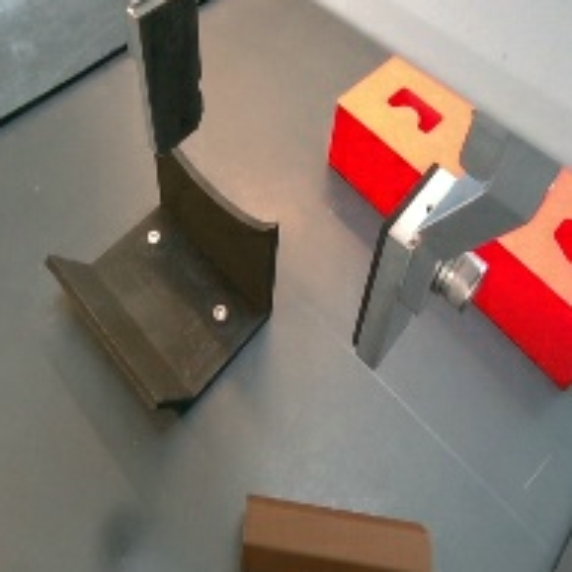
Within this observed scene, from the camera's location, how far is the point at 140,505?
0.270m

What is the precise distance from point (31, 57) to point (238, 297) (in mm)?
281

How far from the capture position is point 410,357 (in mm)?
338

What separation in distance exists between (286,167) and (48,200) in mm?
206

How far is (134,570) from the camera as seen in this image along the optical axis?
25.2 centimetres

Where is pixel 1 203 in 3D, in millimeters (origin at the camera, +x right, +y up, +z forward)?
(-240, 53, 370)

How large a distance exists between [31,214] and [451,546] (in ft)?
1.180

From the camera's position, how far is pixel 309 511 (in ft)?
0.824

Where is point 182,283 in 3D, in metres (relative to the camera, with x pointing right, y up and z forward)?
(-0.078, 0.002, 0.340)

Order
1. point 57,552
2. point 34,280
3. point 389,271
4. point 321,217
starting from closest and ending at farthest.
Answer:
point 389,271 → point 57,552 → point 34,280 → point 321,217

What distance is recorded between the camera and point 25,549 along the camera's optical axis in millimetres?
250

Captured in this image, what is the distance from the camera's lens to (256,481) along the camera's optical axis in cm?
28.4

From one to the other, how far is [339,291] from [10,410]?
9.48 inches

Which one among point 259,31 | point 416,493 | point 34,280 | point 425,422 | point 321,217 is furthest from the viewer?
point 259,31

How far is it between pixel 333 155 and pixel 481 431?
0.208 metres

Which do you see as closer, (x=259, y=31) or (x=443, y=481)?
(x=443, y=481)

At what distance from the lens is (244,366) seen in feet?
1.053

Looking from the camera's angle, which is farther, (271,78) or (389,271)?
(271,78)

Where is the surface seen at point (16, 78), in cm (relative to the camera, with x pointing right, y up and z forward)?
(-25.3, 14.7, 41.5)

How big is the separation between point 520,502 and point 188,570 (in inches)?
8.10

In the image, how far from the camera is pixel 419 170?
35.6 cm

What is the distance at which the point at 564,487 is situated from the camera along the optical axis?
0.996 feet

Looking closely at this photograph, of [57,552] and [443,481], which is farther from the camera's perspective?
[443,481]
